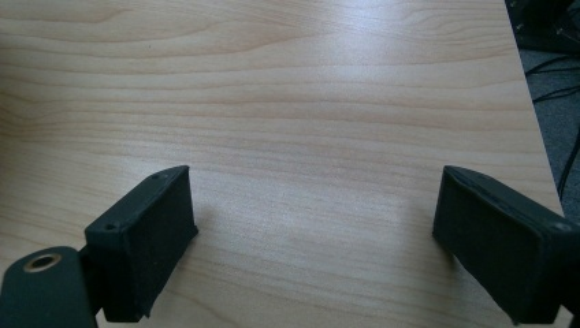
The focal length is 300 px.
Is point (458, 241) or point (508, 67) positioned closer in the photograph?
point (458, 241)

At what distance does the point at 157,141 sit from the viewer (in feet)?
0.392

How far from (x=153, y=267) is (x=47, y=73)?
0.413 ft

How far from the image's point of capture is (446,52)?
0.468 feet

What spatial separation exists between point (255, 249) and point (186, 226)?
24 mm

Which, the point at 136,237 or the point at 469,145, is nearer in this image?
the point at 136,237

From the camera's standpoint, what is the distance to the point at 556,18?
3.994 feet

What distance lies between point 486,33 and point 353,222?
4.86 inches

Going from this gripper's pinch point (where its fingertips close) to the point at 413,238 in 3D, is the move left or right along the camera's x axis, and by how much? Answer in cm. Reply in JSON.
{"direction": "right", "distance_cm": 3.4}

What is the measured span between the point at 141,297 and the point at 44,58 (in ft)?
0.464

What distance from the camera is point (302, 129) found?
0.123 meters

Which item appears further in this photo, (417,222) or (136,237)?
(417,222)

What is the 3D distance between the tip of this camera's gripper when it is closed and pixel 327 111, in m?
0.033

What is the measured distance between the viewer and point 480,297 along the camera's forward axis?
0.093 meters

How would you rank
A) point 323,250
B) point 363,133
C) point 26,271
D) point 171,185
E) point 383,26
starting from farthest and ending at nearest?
point 383,26, point 363,133, point 323,250, point 171,185, point 26,271

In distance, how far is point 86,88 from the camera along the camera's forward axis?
133 mm

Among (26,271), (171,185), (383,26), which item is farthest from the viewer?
(383,26)

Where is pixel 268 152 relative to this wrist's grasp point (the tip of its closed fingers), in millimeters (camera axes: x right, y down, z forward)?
(-17, -11, 5)

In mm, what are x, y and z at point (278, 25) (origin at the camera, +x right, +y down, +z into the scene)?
(-6, -71, 153)

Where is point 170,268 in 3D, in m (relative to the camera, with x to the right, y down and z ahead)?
(-0.031, 0.027, 0.076)

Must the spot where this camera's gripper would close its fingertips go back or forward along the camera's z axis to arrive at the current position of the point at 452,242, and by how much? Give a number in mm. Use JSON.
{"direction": "back", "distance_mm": 28}

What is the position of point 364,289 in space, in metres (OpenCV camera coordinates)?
(0.024, 0.040, 0.094)

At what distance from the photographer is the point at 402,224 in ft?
0.340

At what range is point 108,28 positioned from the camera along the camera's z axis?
0.152 meters

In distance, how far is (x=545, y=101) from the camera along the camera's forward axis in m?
1.077

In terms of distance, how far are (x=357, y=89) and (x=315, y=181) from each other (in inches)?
1.94

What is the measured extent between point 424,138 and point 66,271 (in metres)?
0.120
